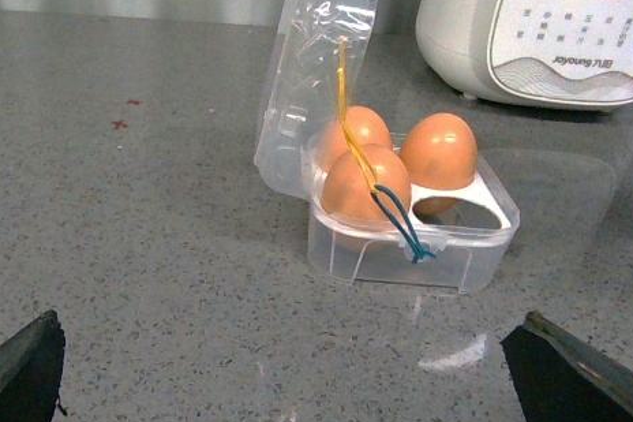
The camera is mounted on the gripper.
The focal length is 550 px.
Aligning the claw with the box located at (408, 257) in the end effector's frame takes 7.1 cm right and 7.3 cm down.
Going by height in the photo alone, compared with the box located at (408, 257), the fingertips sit lower.
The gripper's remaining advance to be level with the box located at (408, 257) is 13.1 cm.
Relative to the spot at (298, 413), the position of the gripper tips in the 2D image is higher.
